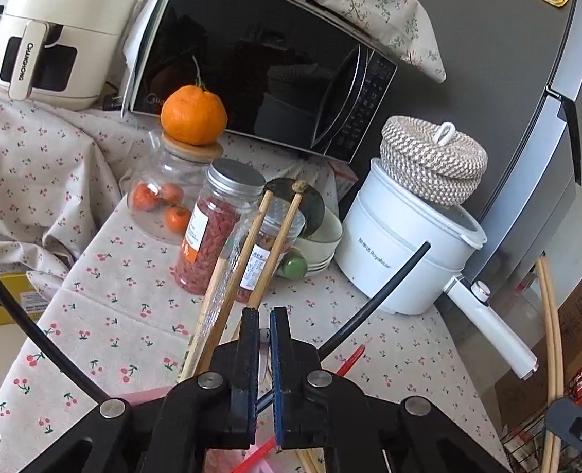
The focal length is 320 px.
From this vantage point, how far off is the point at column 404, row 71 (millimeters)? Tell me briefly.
From the lens, the point at column 404, row 71 is about 737 mm away.
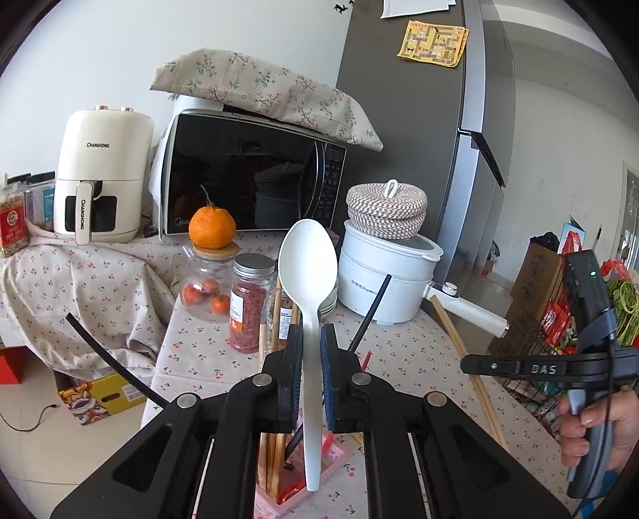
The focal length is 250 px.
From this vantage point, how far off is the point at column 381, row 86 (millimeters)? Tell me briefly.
From the lens, the point at column 381, row 86 is about 672 mm away.
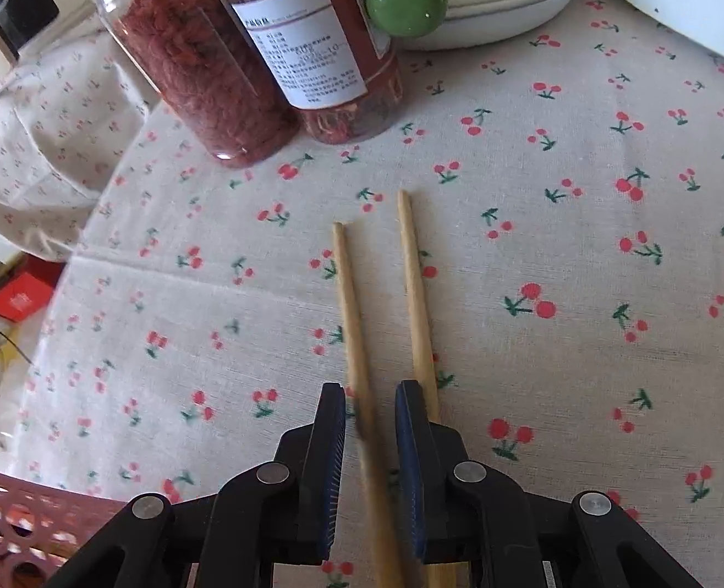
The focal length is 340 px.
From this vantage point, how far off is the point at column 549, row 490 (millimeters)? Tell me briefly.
From the lens, the point at column 549, row 490 is about 100 mm away.
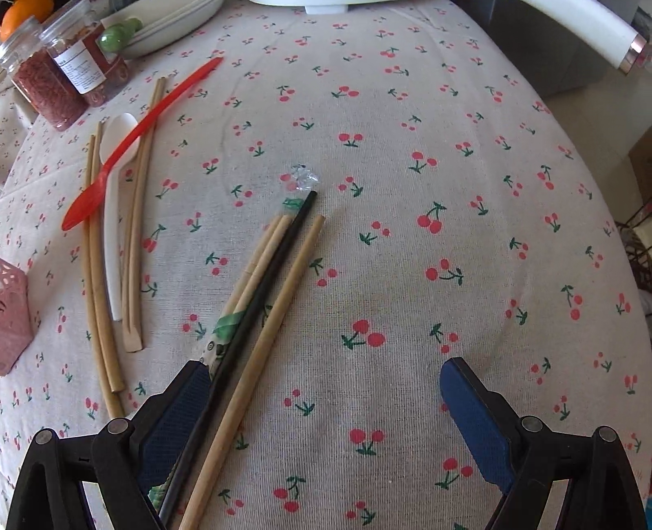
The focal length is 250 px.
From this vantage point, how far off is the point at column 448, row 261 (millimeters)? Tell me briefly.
From the lens, the point at column 448, row 261 is about 132 mm away.
